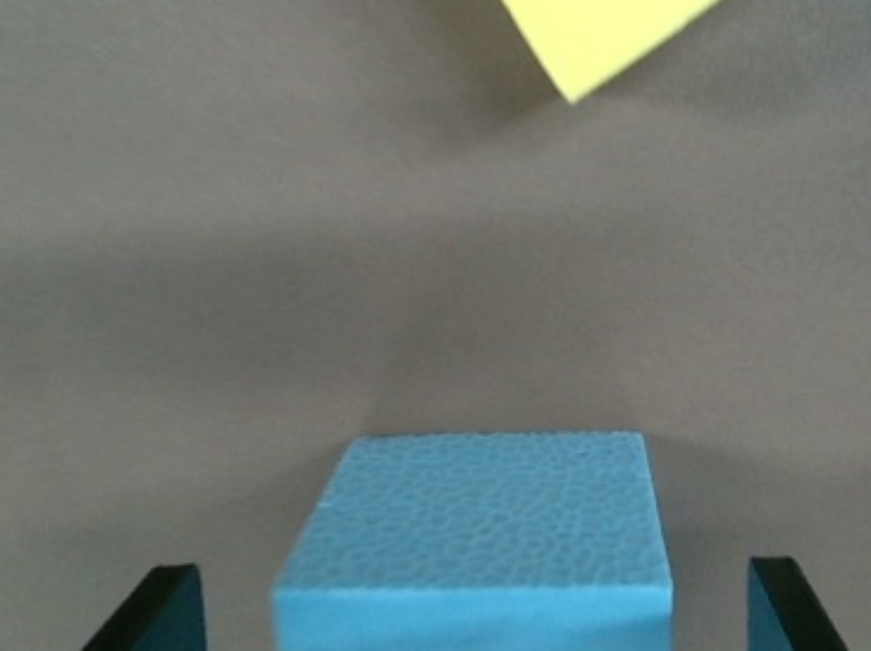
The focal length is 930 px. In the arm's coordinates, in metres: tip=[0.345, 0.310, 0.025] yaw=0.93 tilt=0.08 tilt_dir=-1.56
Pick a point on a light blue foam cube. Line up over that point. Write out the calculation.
Light blue foam cube: pixel (471, 597)
Going straight down, the gripper lands at: (477, 578)
Gap right in the image ≈ 0.002 m
Gap up in the image ≈ 0.013 m, ignoring height (the point only appears below the landing spot because of the viewpoint)
Image right, in the arm's axes = (cos(yaw), sin(yaw)) = (cos(0.93), sin(0.93)) = (0.598, 0.802)
Image up, in the arm's axes = (-sin(yaw), cos(yaw)) = (-0.802, 0.598)
Move = gap right · image right + gap up · image up = 0.002 · (0.598, 0.802) + 0.013 · (-0.802, 0.598) = (-0.009, 0.009) m
Target = tip + move = (0.345, 0.310) + (-0.009, 0.009) = (0.336, 0.319) m
Length of the move = √((-0.009)² + 0.009²) = 0.013 m
Lined up before moving (within 0.02 m)? 0.013 < 0.02, so yes
